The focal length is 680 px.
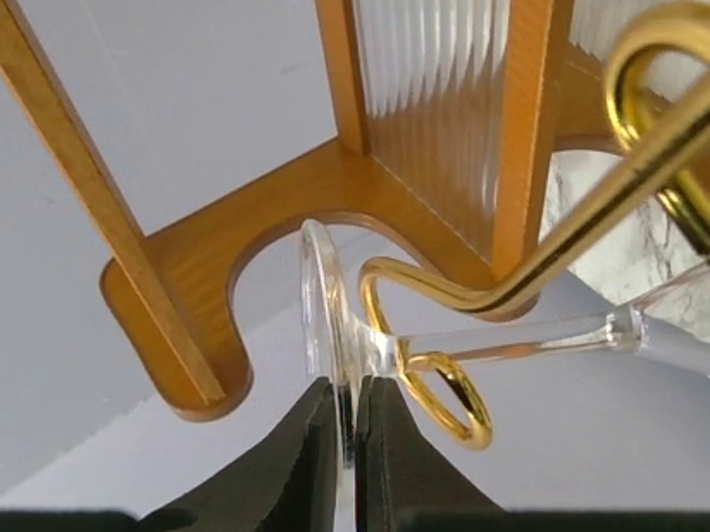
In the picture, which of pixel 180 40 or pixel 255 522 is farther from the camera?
pixel 180 40

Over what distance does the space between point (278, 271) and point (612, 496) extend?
0.330 m

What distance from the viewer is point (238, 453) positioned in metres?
0.538

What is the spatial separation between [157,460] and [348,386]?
46.2cm

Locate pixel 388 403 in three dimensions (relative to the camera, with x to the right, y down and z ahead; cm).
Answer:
(0.6, 2.5, 12.2)

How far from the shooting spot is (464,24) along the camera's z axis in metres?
0.247

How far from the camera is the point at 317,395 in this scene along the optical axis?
0.418 ft

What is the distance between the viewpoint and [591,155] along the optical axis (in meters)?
0.450

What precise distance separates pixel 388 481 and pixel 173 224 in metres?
0.286

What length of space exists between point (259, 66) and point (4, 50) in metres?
0.342

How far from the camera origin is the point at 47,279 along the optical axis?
1.589 ft

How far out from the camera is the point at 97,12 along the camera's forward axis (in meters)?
0.408

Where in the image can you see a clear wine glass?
(324, 298)

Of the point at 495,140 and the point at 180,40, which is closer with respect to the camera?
the point at 495,140

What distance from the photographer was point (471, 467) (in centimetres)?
49.2

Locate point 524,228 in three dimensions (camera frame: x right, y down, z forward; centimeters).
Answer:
(6.6, -1.5, 26.3)

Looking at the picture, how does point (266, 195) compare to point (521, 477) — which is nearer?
point (266, 195)

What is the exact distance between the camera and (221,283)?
1.061 ft
